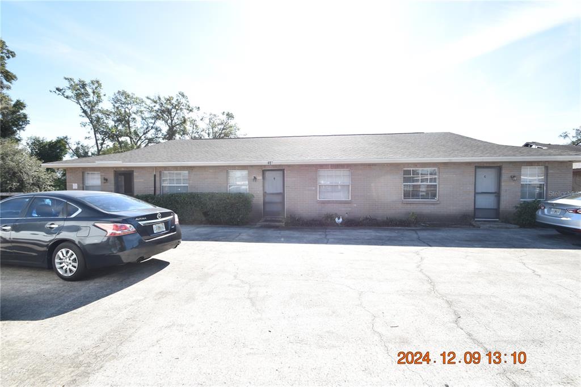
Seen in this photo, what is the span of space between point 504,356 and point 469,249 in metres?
4.84

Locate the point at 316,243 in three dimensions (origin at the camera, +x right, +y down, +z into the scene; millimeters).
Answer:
(732, 1407, 7539)

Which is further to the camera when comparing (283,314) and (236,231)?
(236,231)

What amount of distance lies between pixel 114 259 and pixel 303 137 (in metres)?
12.7

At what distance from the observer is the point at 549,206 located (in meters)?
7.58

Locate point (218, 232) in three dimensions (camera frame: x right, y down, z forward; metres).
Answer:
(-2.52, 1.36, 9.27)

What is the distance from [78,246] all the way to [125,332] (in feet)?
7.15

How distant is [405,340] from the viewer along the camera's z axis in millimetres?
2797

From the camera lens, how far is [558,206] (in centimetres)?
732

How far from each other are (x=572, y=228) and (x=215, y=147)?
14019 mm

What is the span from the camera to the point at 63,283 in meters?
4.37

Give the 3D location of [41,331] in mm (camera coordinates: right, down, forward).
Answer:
(-2833, 1570, 3021)

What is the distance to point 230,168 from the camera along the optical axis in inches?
480

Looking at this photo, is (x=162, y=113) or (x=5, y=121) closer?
(x=5, y=121)

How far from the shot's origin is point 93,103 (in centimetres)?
3262

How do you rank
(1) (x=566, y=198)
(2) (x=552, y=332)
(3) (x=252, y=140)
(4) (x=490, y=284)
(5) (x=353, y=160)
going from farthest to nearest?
1. (3) (x=252, y=140)
2. (5) (x=353, y=160)
3. (1) (x=566, y=198)
4. (4) (x=490, y=284)
5. (2) (x=552, y=332)

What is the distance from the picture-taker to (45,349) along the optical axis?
2689mm

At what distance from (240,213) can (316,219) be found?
3.22 metres

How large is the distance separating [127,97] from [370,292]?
3946cm

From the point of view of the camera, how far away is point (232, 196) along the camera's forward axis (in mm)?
10836

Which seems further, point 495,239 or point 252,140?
point 252,140

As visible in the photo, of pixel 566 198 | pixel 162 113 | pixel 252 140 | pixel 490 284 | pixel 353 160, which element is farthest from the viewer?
pixel 162 113

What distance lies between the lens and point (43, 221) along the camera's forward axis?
14.9 feet
